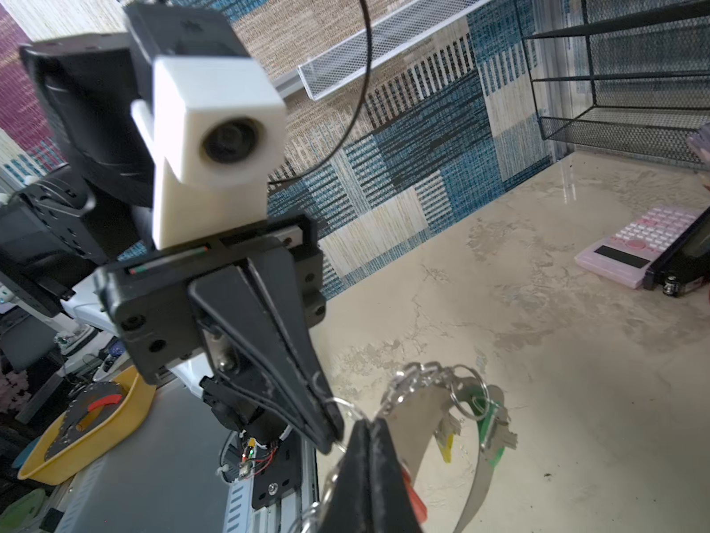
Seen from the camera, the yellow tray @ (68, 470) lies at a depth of 0.643 metres.
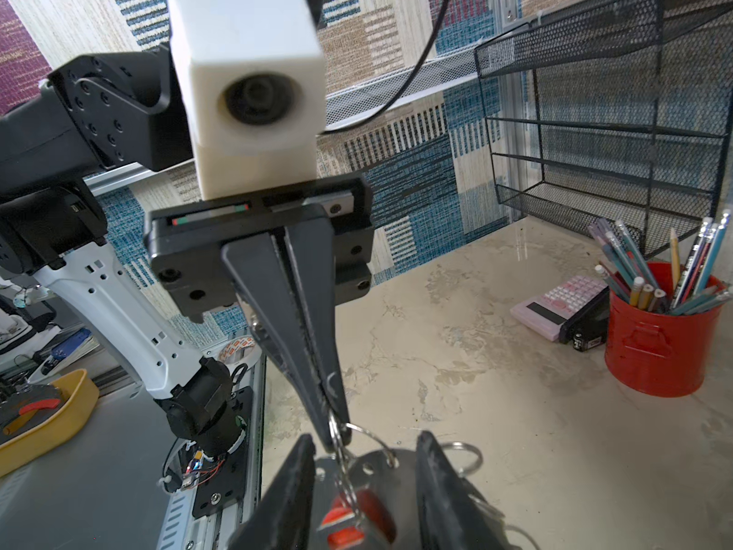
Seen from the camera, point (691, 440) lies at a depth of 0.317 metres.
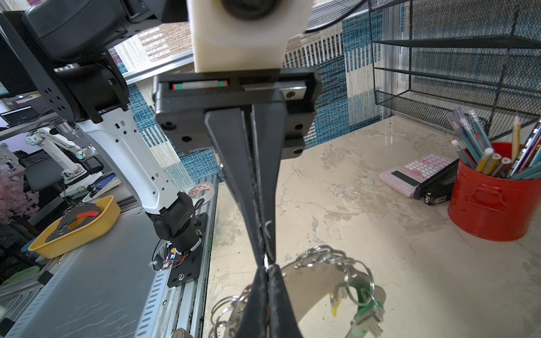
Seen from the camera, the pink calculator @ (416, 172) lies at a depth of 0.433 metres.
